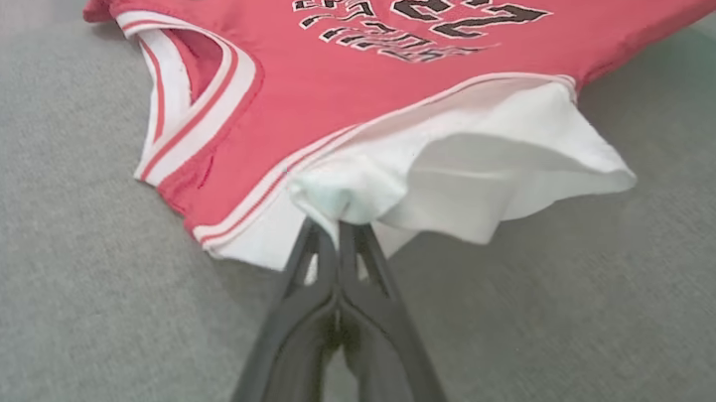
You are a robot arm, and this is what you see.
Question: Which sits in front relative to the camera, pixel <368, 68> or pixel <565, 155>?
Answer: pixel <565, 155>

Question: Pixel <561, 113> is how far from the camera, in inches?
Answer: 5.9

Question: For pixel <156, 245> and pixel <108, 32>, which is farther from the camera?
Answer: pixel <108, 32>

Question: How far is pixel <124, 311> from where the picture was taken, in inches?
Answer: 6.8

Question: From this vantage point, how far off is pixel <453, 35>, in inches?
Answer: 12.3

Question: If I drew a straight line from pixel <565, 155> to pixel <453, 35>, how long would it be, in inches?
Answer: 7.7

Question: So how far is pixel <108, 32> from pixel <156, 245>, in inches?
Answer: 8.1

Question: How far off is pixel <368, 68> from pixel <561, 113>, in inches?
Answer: 5.5

